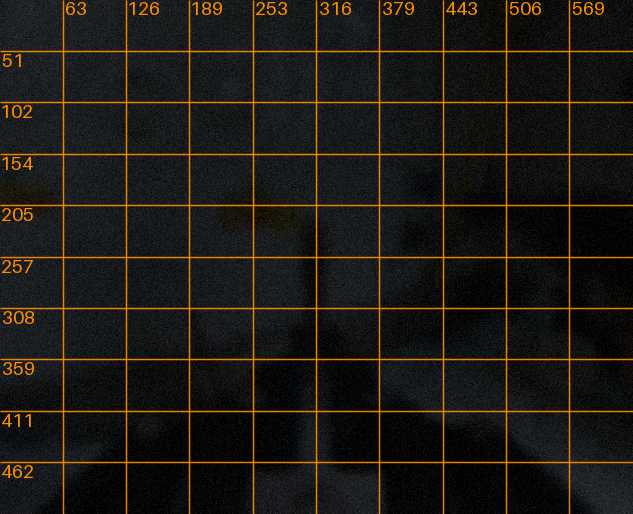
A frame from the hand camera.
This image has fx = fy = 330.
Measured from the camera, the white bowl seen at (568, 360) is 42.9 cm away.
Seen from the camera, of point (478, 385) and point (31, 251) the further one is point (478, 385).
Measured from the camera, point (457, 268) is 57.2 cm away.
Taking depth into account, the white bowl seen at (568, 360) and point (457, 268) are 27.7 cm apart.
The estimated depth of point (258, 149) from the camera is 32.0 cm.
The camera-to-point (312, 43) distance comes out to 30.3 cm.
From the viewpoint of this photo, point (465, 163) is 44.1 cm away.
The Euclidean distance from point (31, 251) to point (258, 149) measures 25.4 cm.
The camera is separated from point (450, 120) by 44.7 cm.
